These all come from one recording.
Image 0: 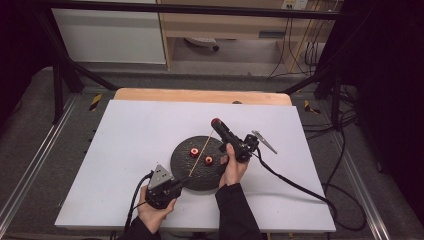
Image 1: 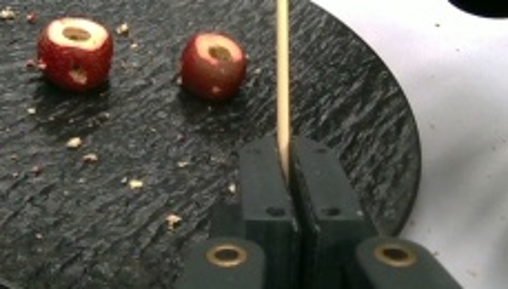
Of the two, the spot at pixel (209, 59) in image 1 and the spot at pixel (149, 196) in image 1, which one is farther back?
the spot at pixel (209, 59) in image 1
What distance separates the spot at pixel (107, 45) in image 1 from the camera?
roughly 0.194 meters
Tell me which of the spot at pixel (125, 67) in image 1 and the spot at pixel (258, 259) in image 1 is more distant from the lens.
the spot at pixel (125, 67) in image 1
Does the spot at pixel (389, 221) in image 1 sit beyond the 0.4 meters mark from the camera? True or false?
false
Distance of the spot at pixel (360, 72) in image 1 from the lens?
roughly 0.233 meters
